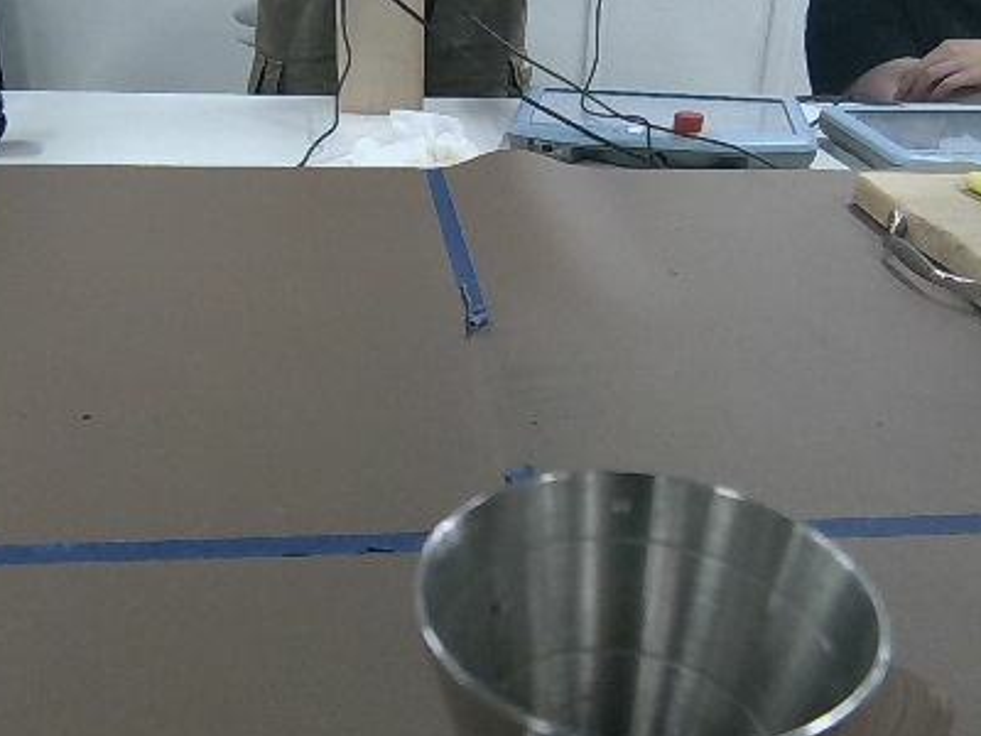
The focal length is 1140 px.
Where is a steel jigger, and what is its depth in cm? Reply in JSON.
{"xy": [651, 661], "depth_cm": 14.2}
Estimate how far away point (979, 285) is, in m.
0.506
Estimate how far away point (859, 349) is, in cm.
47.1
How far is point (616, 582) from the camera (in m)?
0.141
